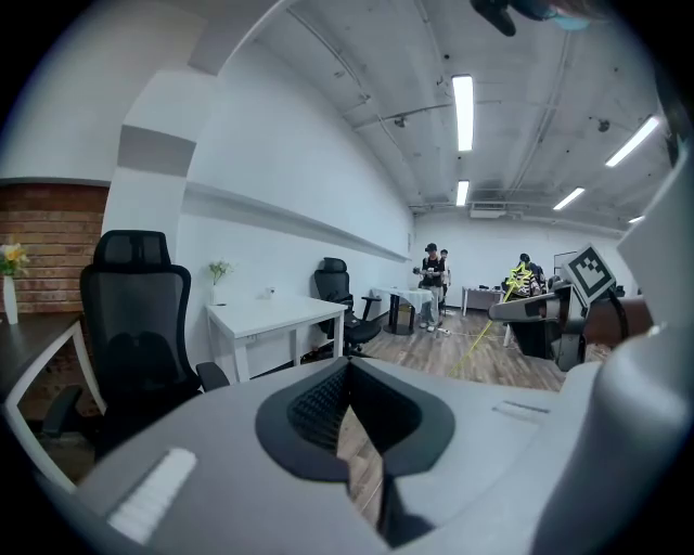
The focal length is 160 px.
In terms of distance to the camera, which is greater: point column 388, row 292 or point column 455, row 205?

point column 455, row 205

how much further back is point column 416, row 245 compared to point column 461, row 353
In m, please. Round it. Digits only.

3.3

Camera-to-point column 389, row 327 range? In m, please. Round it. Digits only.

2.9

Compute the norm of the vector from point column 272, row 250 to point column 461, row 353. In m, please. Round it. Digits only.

2.6

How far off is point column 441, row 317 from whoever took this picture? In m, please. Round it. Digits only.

3.6

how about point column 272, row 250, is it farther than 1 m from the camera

Yes

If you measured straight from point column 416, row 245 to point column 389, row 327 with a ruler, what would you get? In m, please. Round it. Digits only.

3.4

